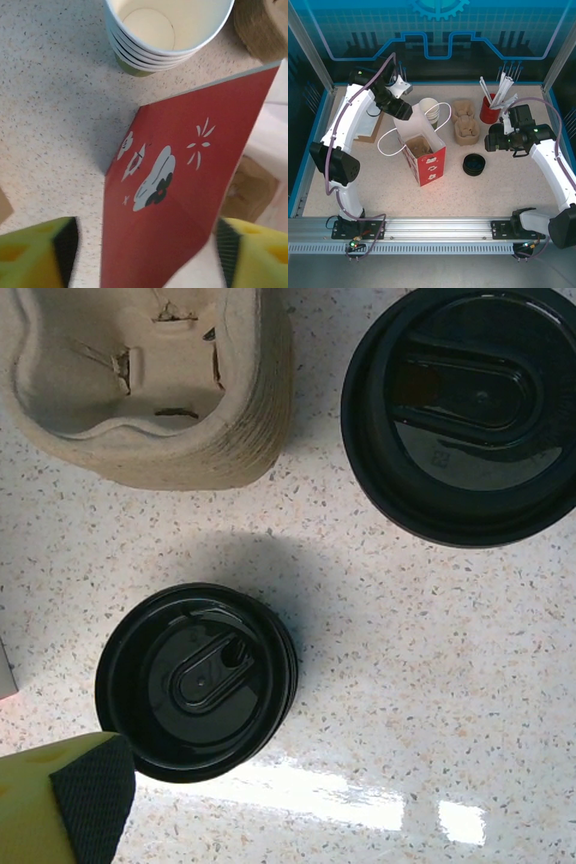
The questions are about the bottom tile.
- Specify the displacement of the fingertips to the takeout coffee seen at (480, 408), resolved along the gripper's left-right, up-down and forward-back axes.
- Right by 3.7 cm, then up by 5.6 cm, then forward by 8.2 cm.
